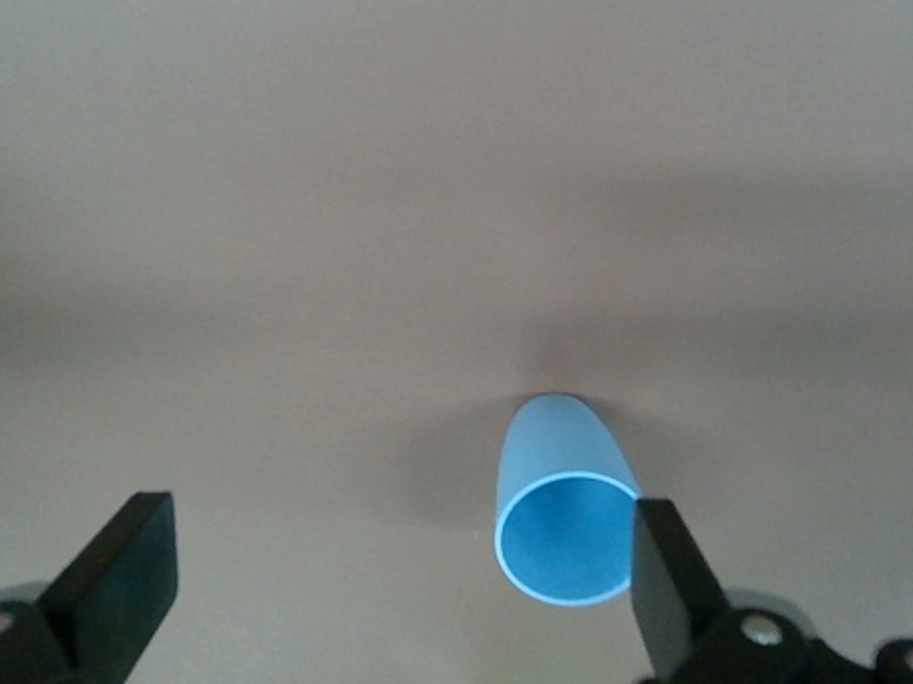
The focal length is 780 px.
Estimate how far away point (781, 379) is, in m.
0.466
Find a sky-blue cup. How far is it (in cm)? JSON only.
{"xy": [592, 499], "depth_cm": 44.9}
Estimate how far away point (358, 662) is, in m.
0.543
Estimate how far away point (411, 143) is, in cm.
43.7
